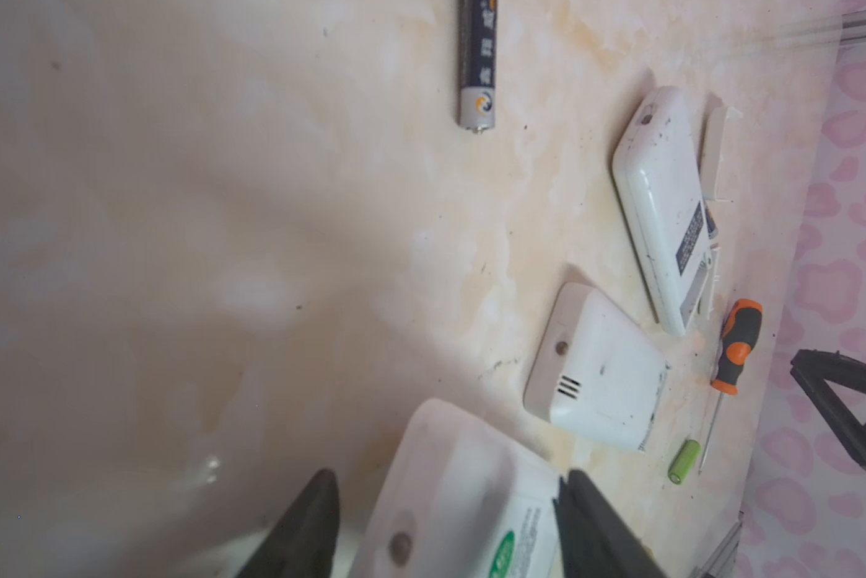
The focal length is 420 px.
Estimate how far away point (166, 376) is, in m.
0.079
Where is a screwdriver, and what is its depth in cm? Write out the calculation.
Location: (743, 325)
Opposite edges: (698, 473), (750, 300)
Size in pixels = sqrt((750 - 698)**2 + (473 - 300)**2) = 181 px
True size ~ 16.3 cm
Distance = focal length * true size / size in pixels = 420 * 16.3 / 181 = 37.8 cm
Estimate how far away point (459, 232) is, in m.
0.127
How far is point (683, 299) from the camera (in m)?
0.232
